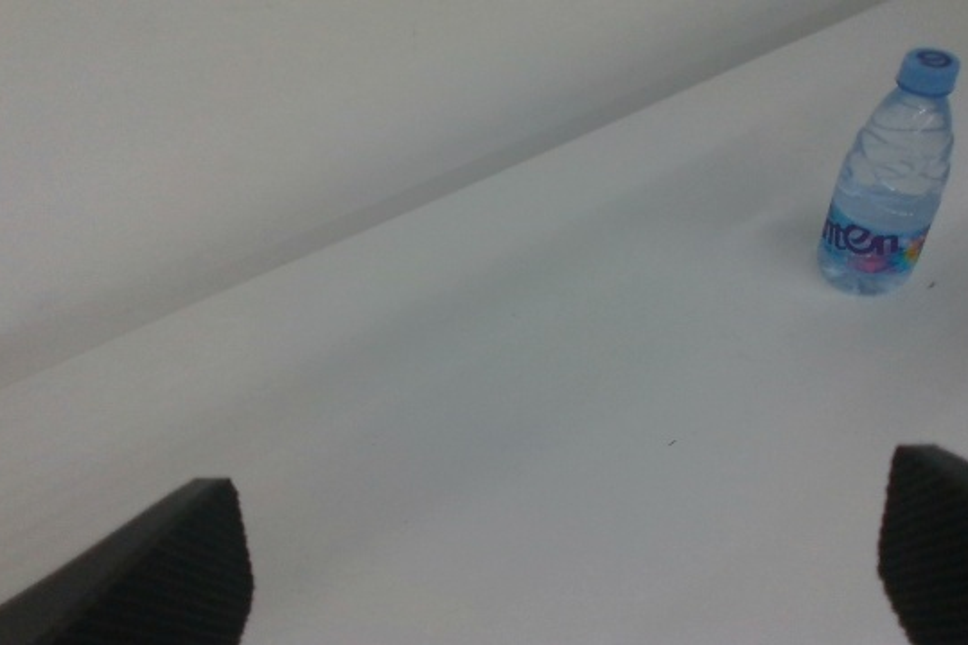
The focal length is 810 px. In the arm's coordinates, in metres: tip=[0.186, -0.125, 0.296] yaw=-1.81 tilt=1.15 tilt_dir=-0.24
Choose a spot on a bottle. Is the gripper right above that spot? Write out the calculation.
Bottle: at (884, 176)
Going straight down, the gripper lands: below the picture
Gap right in the picture ≈ 0.213 m
Gap up in the picture ≈ 0.344 m
Picture right, in the arm's axes = (cos(yaw), sin(yaw)) = (cos(-1.81), sin(-1.81)) = (-0.237, -0.972)
Picture up, in the arm's axes = (-sin(yaw), cos(yaw)) = (0.972, -0.237)
Move = gap right × picture right + gap up × picture up = 0.213 × (-0.237, -0.972) + 0.344 × (0.972, -0.237) = (0.284, -0.289) m
New position = tip + move = (0.186, -0.125) + (0.284, -0.289) = (0.470, -0.414) m
Distance to move = √(0.284² + (-0.289)²) = 0.405 m
Lined up (within 0.02 m)? 0.405 ≥ 0.02, so no
